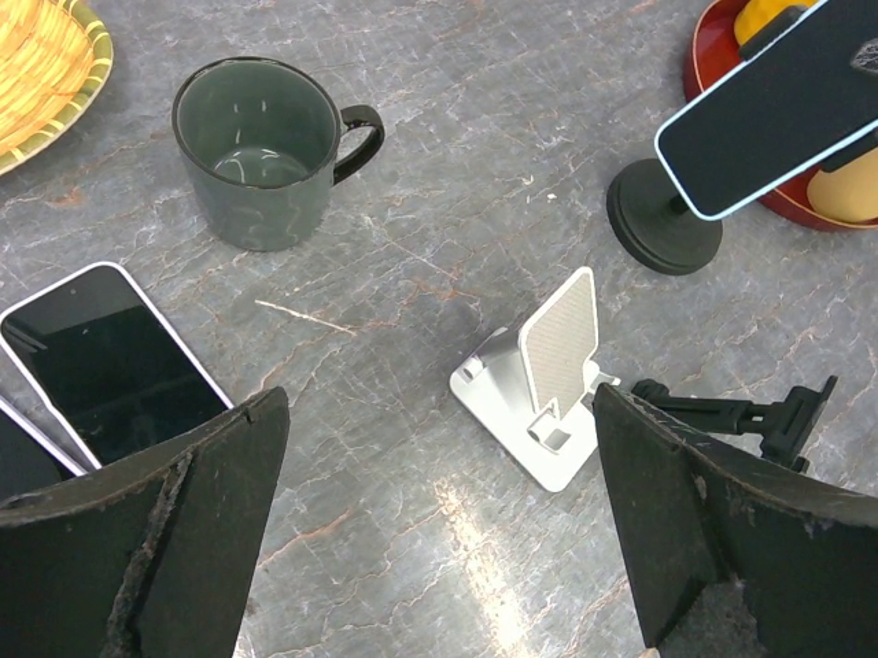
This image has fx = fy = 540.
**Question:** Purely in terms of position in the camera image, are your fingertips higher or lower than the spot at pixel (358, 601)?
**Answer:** higher

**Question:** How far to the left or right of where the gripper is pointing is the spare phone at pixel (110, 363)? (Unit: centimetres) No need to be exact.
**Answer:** left by 19 centimetres

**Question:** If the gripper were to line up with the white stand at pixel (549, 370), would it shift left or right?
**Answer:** right

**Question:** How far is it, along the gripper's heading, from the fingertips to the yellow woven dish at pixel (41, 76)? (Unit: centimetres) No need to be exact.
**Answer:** around 27 centimetres

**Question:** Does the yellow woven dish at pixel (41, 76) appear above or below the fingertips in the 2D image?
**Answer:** above

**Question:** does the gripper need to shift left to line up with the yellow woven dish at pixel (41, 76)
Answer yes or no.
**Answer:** yes

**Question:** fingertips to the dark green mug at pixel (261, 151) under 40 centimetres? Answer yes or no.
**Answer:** yes

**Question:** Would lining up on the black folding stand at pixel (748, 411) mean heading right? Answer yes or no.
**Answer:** yes

